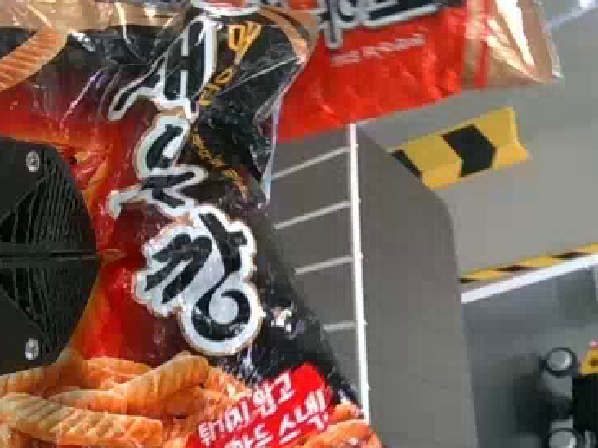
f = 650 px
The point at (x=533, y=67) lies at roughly 23.9 cm from the camera.
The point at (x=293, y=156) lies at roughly 75.7 cm from the camera.
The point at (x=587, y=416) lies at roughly 322.3 cm from the camera.
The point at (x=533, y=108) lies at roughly 143.6 cm from the camera.
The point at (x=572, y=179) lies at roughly 157.6 cm from the camera.
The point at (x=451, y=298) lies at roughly 103.6 cm from the camera.
